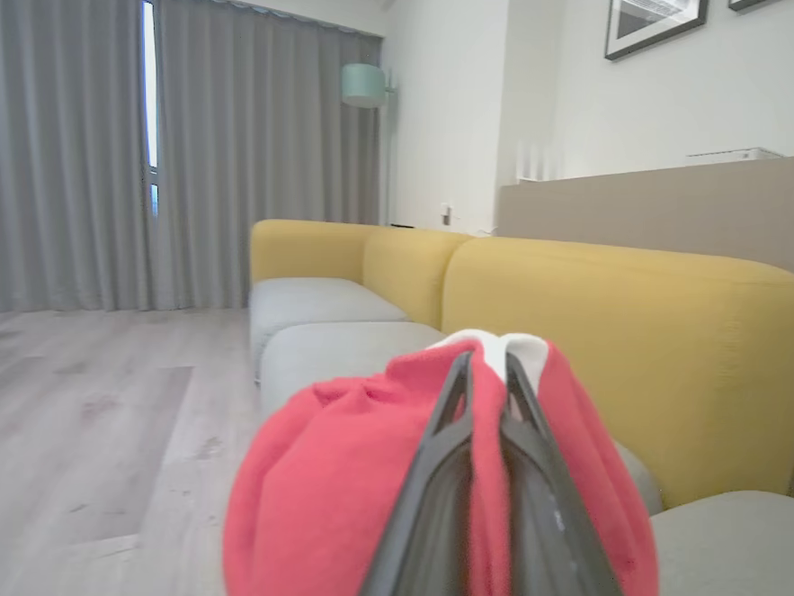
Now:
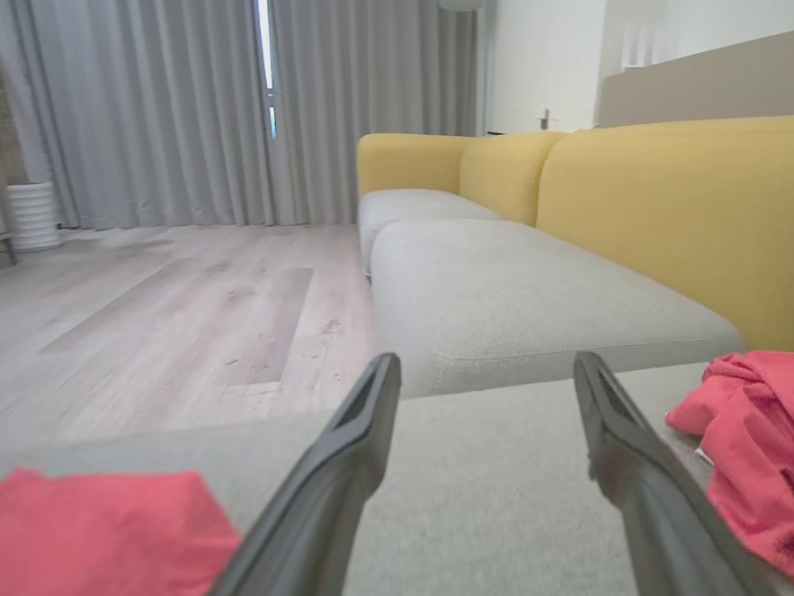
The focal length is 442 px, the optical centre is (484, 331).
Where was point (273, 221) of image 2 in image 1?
[149, 306]
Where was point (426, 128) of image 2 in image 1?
[327, 211]
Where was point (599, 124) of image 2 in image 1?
[498, 229]
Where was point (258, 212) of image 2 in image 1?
[131, 295]
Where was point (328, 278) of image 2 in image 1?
[210, 380]
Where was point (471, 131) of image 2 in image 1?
[374, 218]
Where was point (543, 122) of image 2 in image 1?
[445, 219]
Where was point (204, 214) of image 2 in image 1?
[64, 299]
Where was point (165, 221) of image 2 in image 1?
[15, 306]
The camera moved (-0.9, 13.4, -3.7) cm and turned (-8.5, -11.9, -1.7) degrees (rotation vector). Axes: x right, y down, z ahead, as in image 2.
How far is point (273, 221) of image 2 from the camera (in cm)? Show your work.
In image 1: (149, 306)
Lens distortion: small
With the camera's turn undone = (149, 306) rotated by (8.5, 11.9, 1.7) degrees = (272, 238)
Disparity in y = 238 - 221 = 17 px
Pixels from centre = 238 - 331 = -93 px
Depth = (focal length * move down - pixels from centre * move ahead) / disparity = (442 * 13.4 - (-93) * (-3.7)) / 17 = (5922.8 - 344.1) / 17 = 5578.7 / 17 = 328.2 cm
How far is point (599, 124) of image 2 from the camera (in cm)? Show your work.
In image 1: (498, 229)
Lens distortion: small
With the camera's turn undone = (498, 229) rotated by (8.5, 11.9, 1.7) degrees = (599, 154)
Disparity in y = 154 - 124 = 30 px
Pixels from centre = 154 - 331 = -177 px
Depth = (focal length * move down - pixels from centre * move ahead) / disparity = (442 * 13.4 - (-177) * (-3.7)) / 30 = (5922.8 - 654.9) / 30 = 5267.9 / 30 = 175.6 cm
